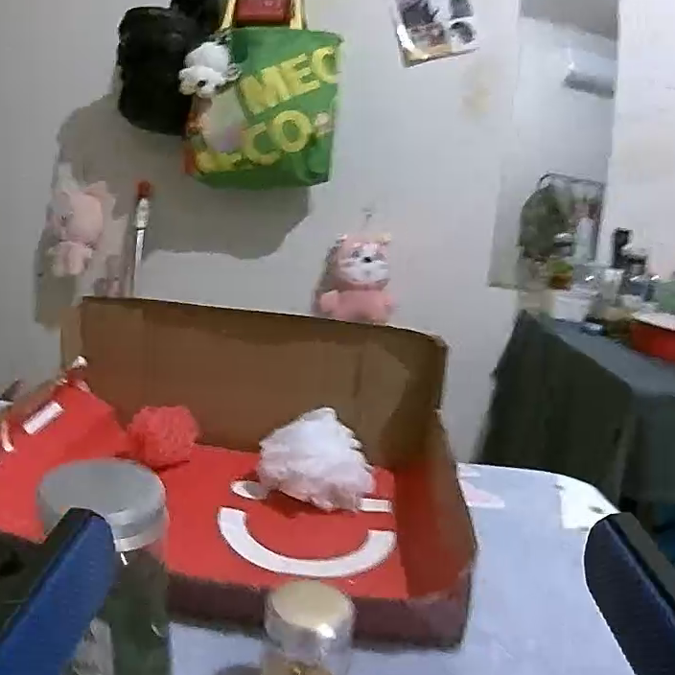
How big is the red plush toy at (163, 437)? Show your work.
Real size ≈ 5.3 cm
Endpoints: (162, 407), (164, 468)
Apparent size = √((164 - 162)² + (468 - 407)²) = 61 px
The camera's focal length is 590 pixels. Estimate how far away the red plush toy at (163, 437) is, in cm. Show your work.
Distance from the camera = focal length × real size / apparent size = 590 × 5.3 / 61 = 51.3 cm
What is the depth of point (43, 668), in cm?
7.4
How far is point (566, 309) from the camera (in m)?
1.407
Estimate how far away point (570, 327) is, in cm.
131.0
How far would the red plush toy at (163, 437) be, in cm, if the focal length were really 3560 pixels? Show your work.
Distance from the camera = focal length × real size / apparent size = 3560 × 5.3 / 61 = 309.3 cm
